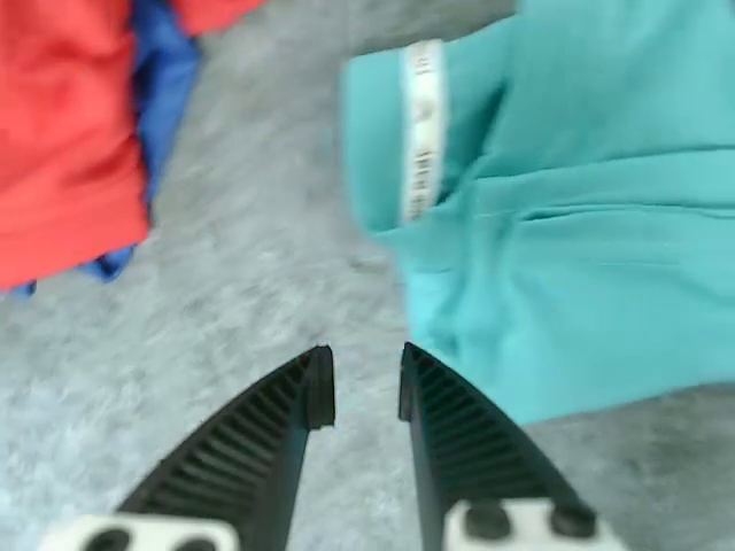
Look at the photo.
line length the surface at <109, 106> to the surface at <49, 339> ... 9 cm.
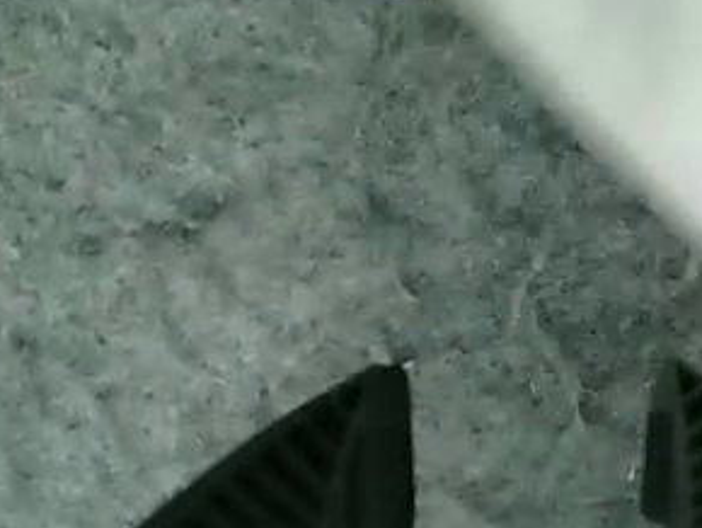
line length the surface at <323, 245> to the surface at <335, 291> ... 1 cm.
